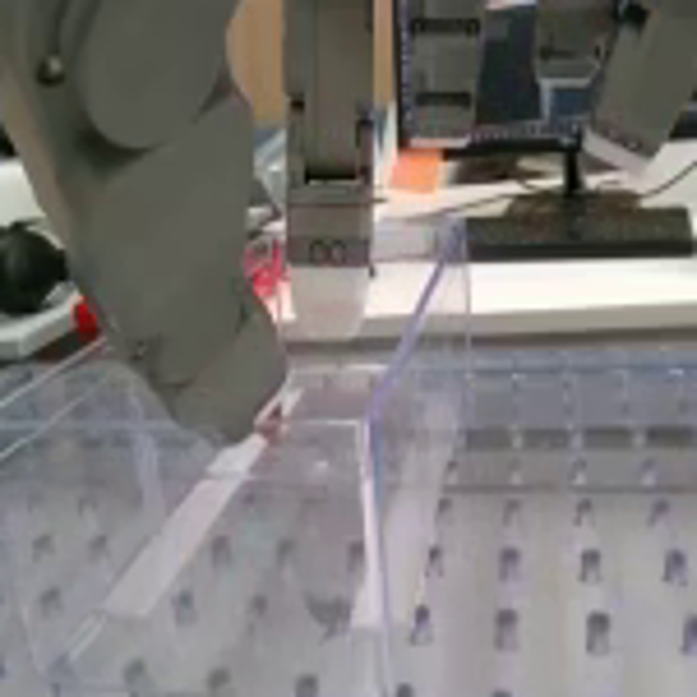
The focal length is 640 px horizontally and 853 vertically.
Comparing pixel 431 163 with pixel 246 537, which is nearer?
pixel 246 537

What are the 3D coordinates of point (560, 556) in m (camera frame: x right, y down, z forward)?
(0.066, 0.049, 0.194)

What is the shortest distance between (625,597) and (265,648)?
0.10m

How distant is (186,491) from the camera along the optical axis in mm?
154

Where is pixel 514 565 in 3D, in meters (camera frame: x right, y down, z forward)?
(0.052, 0.051, 0.195)

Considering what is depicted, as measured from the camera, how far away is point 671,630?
16.2 centimetres

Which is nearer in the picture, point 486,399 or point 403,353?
point 403,353

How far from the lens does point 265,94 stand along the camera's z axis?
2801 millimetres

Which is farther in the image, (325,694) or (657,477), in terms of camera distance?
(657,477)

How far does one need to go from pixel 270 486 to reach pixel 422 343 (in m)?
0.07

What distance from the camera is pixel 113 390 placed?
21.3 centimetres

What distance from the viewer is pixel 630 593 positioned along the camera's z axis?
0.578 ft

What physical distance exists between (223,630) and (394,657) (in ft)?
0.14

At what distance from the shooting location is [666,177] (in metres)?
1.06

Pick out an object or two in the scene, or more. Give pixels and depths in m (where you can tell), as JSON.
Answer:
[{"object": "clear box", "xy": [233, 593]}, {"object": "keyboard", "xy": [574, 233], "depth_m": 0.779}, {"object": "pale strip", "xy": [186, 537], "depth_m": 0.160}]

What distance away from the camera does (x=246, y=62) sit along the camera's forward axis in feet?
9.17

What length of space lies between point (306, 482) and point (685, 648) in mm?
102

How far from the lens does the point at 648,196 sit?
0.96 m
